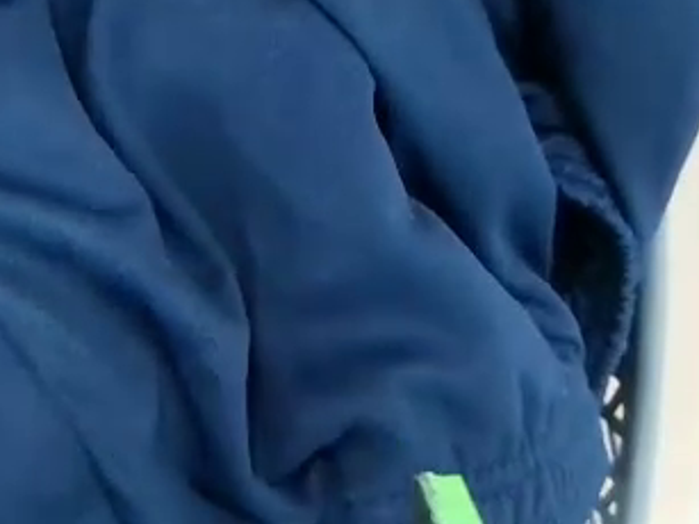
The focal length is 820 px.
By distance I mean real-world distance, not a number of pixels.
d(the point at (142, 35), the point at (308, 149))	37mm
how much farther the point at (481, 153) is than the point at (492, 413)	22mm
3D distance between the point at (508, 235) and the point at (185, 3)	76mm
real distance the point at (265, 151) to the point at (481, 153)	43mm
the point at (142, 35) depth from viewpoint	143mm
estimated depth of the point at (308, 149)	143mm
